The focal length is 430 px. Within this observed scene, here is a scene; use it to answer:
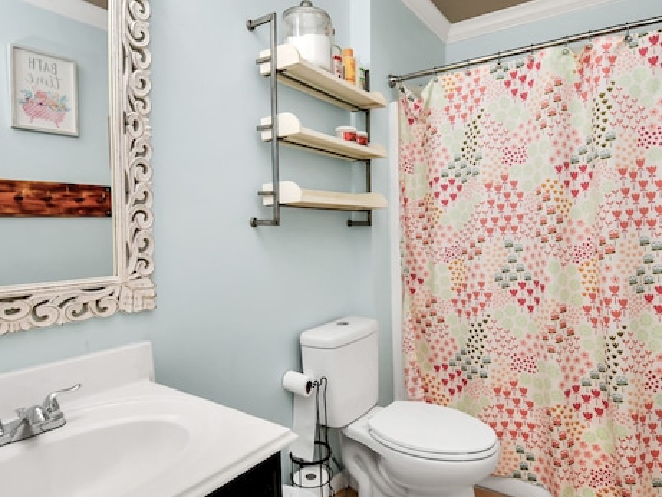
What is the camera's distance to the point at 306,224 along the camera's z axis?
173cm

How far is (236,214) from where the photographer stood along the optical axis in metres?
1.45

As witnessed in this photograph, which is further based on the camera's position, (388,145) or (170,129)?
(388,145)

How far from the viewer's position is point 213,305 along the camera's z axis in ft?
4.54

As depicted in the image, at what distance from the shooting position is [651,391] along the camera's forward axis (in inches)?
60.1

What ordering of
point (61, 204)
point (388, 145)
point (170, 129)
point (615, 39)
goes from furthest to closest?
point (388, 145)
point (615, 39)
point (170, 129)
point (61, 204)

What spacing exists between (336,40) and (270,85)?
0.59m

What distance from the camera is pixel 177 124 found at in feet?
4.19

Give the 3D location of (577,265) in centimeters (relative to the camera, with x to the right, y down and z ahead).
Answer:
(99, 7, 163)

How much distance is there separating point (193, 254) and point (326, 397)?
732mm

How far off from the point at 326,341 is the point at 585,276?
41.4 inches

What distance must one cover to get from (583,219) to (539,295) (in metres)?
0.36

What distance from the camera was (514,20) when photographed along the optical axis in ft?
7.90

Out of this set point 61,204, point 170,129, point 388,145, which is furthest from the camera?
point 388,145

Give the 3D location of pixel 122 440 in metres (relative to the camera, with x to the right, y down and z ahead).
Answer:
(-0.45, 0.42, 0.99)

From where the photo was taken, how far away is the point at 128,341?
118 centimetres

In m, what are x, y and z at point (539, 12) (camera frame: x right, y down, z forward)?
(1.20, -1.36, 2.32)

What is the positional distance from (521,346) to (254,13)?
1687mm

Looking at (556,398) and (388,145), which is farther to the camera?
(388,145)

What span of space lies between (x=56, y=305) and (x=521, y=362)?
1.68m

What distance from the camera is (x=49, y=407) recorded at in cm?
96

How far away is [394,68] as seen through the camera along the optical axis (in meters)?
2.11

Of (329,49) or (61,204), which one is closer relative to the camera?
(61,204)
